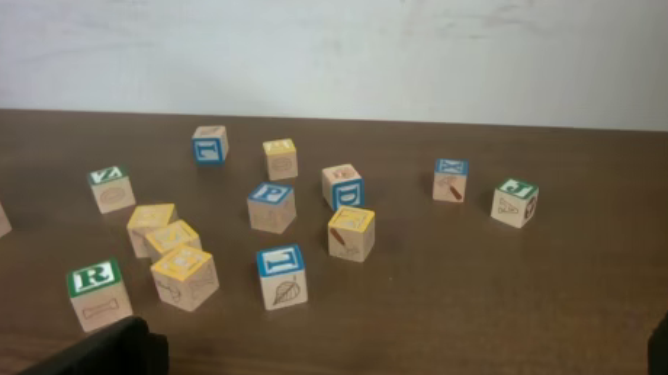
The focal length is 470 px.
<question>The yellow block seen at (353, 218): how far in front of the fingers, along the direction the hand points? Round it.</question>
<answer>It's 0.26 m.</answer>
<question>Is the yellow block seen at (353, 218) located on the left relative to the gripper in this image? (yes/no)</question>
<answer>yes</answer>
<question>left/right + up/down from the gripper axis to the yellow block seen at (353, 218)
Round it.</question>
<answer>Go 0.03 m left and 0.12 m down.</answer>
